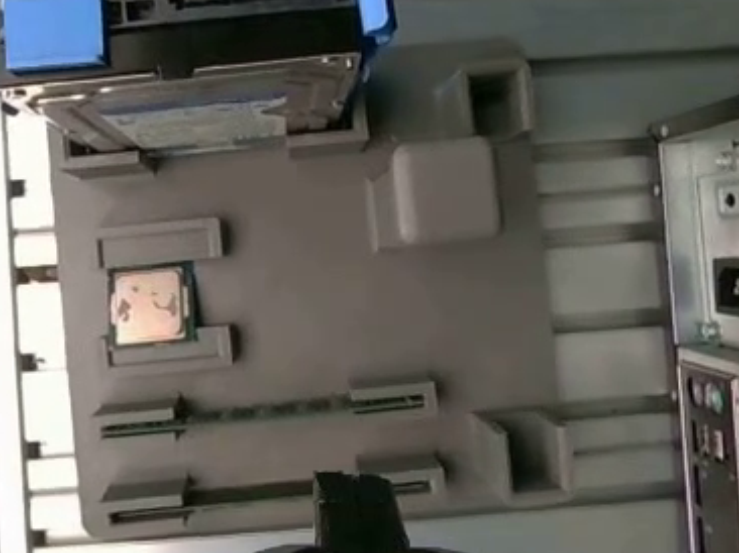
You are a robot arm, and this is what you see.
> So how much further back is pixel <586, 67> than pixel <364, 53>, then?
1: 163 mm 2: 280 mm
1
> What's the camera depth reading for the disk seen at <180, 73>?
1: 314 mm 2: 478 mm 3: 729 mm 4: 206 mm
4
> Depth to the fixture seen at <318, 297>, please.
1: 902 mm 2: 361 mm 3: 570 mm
2
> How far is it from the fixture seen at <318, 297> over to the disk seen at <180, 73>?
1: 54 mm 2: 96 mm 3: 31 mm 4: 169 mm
4
